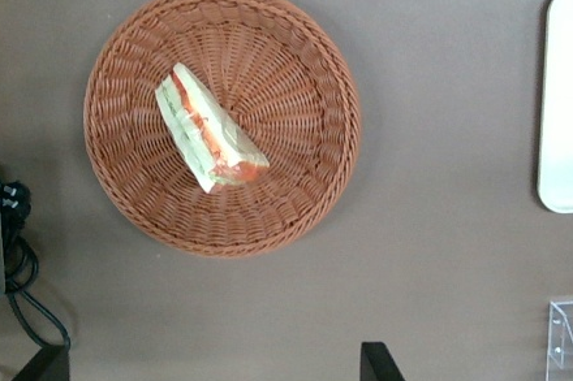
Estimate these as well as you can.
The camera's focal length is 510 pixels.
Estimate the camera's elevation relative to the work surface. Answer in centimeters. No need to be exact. around 58 cm
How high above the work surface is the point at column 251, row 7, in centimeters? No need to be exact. around 5 cm
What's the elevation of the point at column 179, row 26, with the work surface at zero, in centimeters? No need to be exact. around 3 cm
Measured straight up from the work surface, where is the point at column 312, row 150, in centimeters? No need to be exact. around 2 cm
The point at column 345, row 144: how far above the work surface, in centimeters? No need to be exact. around 6 cm
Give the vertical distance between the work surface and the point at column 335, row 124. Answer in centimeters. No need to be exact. around 4 cm
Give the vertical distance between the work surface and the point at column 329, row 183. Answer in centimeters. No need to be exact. around 5 cm
